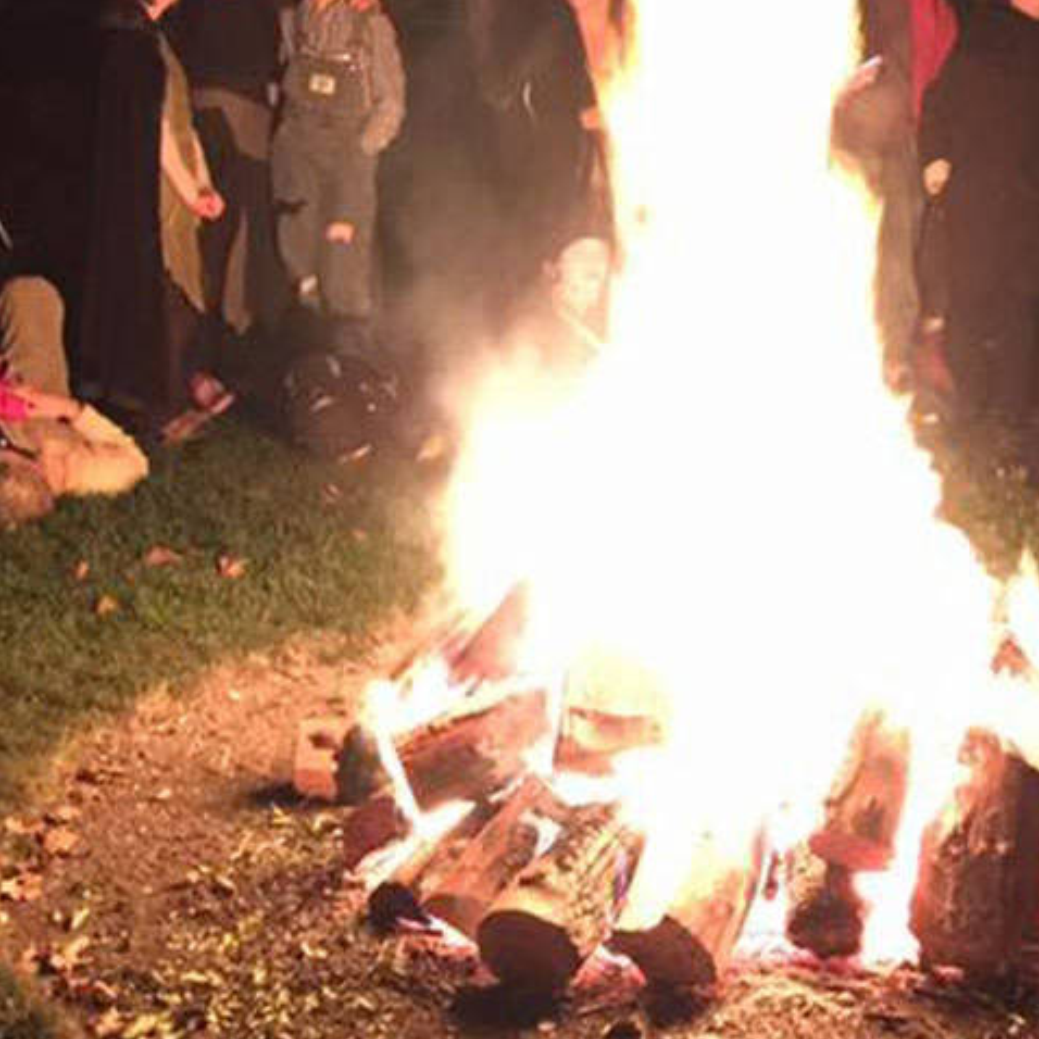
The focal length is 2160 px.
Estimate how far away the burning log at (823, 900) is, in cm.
644.1
